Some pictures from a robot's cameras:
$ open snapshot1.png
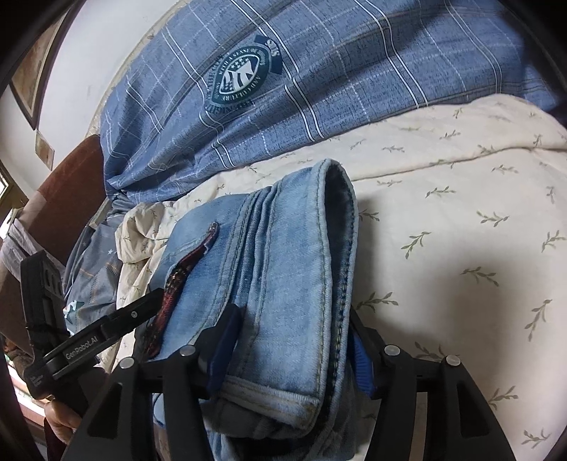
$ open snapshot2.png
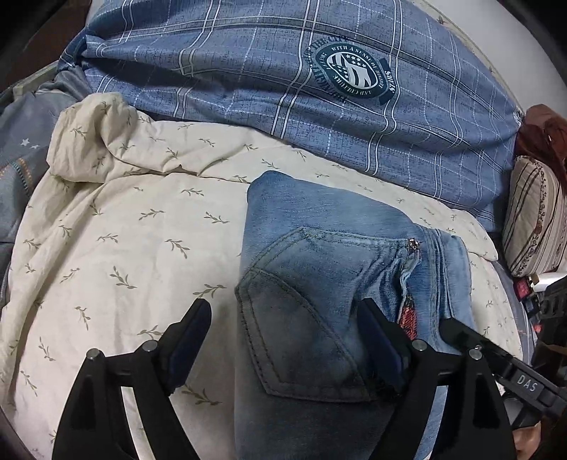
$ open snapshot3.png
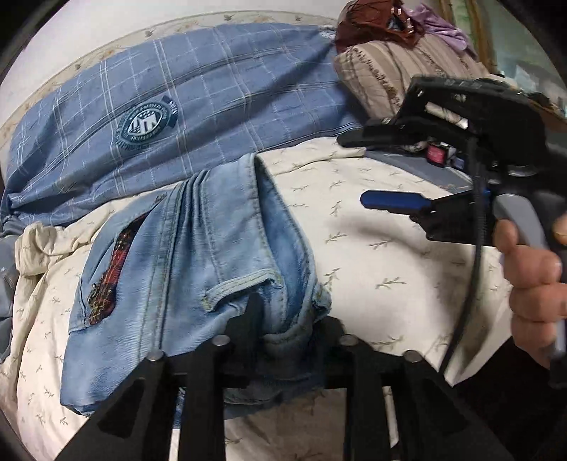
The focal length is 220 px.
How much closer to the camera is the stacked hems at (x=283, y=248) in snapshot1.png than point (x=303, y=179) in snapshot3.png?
20.8 cm
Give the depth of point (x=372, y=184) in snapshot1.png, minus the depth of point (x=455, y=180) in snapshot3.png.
-15.5 cm
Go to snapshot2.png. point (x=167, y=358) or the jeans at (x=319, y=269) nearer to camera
point (x=167, y=358)
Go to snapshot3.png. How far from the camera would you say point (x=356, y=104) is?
49.1 cm
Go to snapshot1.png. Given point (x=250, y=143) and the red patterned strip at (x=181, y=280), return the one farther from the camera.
point (x=250, y=143)
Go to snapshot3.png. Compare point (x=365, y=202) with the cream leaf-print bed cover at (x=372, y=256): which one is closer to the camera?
point (x=365, y=202)
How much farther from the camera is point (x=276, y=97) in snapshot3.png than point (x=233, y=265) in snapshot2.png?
26.4 cm
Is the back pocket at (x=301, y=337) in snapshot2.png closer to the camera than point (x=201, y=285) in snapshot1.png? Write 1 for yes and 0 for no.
1
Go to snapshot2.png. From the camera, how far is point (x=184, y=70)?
20.3 cm
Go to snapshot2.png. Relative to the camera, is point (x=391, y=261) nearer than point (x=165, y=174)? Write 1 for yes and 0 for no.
1
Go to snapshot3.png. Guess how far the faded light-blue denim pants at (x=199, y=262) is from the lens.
13.8 cm
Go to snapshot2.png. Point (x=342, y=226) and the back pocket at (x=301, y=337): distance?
8.1 cm
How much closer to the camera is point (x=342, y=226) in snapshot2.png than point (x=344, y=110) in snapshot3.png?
34.6 cm
